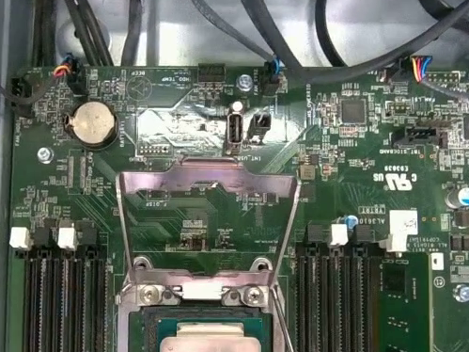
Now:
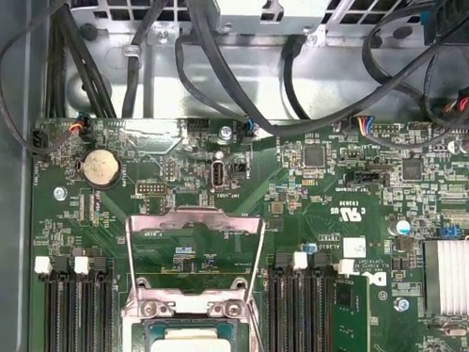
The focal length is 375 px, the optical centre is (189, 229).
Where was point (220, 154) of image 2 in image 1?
[238, 105]
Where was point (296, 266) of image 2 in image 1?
[334, 242]
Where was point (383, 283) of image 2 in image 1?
[440, 267]
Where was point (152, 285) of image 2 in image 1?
[154, 266]
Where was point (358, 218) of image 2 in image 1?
[408, 187]
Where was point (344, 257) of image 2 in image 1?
[391, 233]
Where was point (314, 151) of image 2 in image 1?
[353, 104]
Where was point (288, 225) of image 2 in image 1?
[321, 194]
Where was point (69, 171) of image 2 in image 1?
[56, 129]
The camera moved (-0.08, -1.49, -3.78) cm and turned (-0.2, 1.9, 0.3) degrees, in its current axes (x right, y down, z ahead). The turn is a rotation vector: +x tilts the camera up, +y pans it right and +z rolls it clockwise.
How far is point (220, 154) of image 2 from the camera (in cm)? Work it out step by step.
Same point in image 1: (238, 105)
Lens distortion: small
With the camera's turn undone = (238, 105) rotated by (0.2, -1.9, -0.3) degrees = (225, 104)
Parallax in y = 104 - 154 = -50 px
Pixels from centre = 104 - 229 = -125 px
Depth = (focal length × move down - pixels from centre × move ahead) / parallax = (375 × (-1.49) - (-125) × (-3.78)) / (-50) = (-558.75 - 472.5) / (-50) = -1031.25 / (-50) = 20.6 cm
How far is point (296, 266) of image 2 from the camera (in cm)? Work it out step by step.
Same point in image 1: (334, 242)
Lens distortion: small
With the camera's turn undone = (334, 242) rotated by (0.2, -1.9, -0.3) degrees = (320, 240)
Parallax in y = 240 - 266 = -26 px
Pixels from centre = 240 - 229 = 11 px
Depth = (focal length × move down - pixels from centre × move ahead) / parallax = (375 × (-1.49) - 11 × (-3.78)) / (-26) = (-558.75 - (-41.58)) / (-26) = -517.17 / (-26) = 19.9 cm
